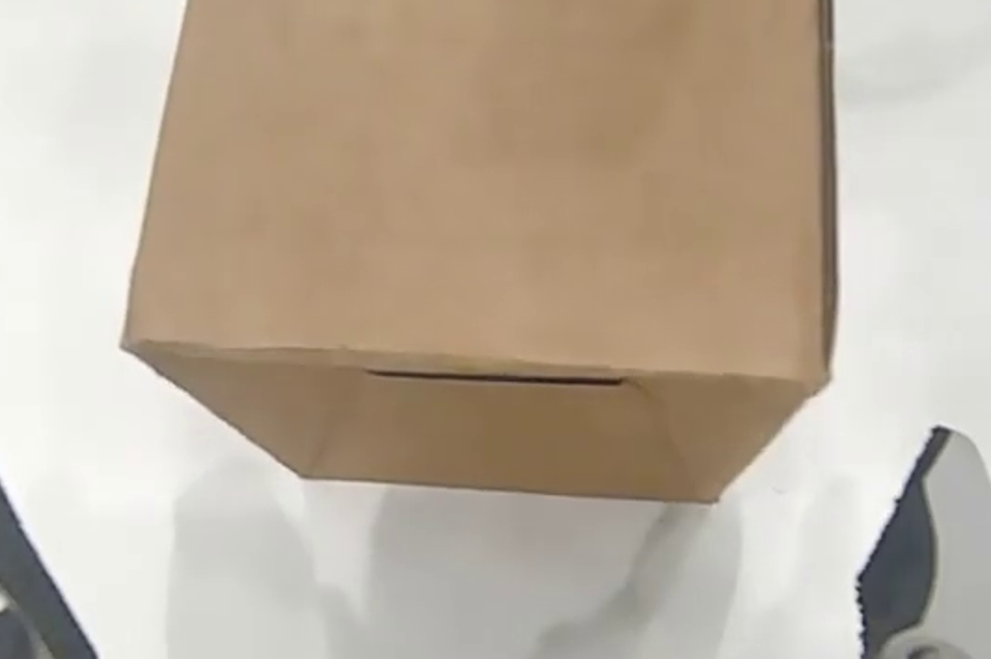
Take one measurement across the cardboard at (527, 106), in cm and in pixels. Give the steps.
True size ≈ 8.1 cm
Opposite edges: (165, 114), (832, 100)
Size in pixels = √((832 − 165)² + (114 − 100)²) = 667 px
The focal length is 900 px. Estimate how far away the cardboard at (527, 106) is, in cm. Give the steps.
Depth = focal length × true size / size in pixels = 900 × 8.1 / 667 = 10.9 cm
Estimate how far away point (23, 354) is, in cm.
19.2
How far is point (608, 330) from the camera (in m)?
0.097
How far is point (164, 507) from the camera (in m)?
0.177
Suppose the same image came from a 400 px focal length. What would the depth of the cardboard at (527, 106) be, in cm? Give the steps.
Depth = focal length × true size / size in pixels = 400 × 8.1 / 667 = 4.9 cm
